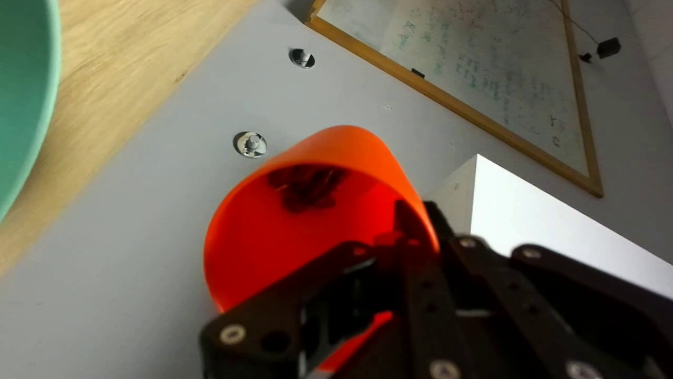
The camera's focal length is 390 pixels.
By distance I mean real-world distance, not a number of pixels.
The spot at (478, 329) and the spot at (286, 18) are 89.2 cm apart.
The spot at (514, 302) and the spot at (248, 131) sit about 65.4 cm from each other.
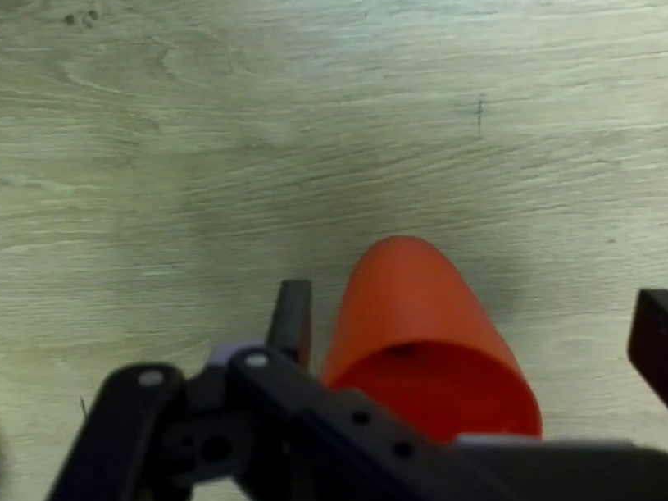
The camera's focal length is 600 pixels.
The cup at (405, 306) and the spot at (397, 116) are 11.2 cm apart.
The spot at (506, 448) and the spot at (428, 227) sit about 23.1 cm from each other.
